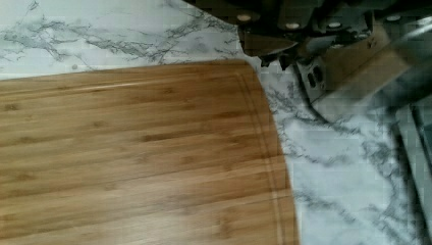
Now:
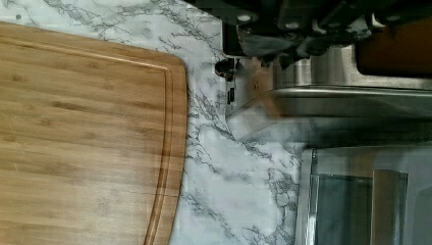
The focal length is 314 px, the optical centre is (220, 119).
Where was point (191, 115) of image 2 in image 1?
[271, 113]
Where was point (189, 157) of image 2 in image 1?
[284, 155]
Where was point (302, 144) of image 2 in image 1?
[383, 108]
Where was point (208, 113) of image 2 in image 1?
[285, 107]
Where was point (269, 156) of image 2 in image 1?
[358, 130]
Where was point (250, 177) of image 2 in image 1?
[348, 157]
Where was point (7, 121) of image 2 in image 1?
[103, 170]
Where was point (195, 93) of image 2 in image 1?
[266, 91]
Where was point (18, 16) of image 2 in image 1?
[74, 66]
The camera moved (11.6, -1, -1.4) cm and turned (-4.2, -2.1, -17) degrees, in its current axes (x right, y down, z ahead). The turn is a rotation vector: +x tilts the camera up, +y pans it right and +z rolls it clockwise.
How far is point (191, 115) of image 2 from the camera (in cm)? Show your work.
In image 1: (271, 113)
Lens distortion: small
With the camera's turn undone = (271, 113) rotated by (4.2, 2.1, 17) degrees = (286, 107)
Disparity in x = 286 - 191 = 95 px
Pixels from centre = 286 - 220 = 66 px
Depth = (focal length * move right - pixels from centre * move ahead) / disparity = (314 * 11.6 - 66 * (-1.4)) / 95 = (3642.4 - (-92.4)) / 95 = 3734.8 / 95 = 39.3 cm
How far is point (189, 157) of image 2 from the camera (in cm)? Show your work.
In image 1: (284, 155)
Lens distortion: small
With the camera's turn undone = (284, 155) rotated by (4.2, 2.1, 17) degrees = (285, 151)
Disparity in x = 285 - 189 = 96 px
Pixels from centre = 285 - 220 = 65 px
Depth = (focal length * move right - pixels from centre * move ahead) / disparity = (314 * 11.6 - 65 * (-1.4)) / 96 = (3642.4 - (-91)) / 96 = 3733.4 / 96 = 38.9 cm
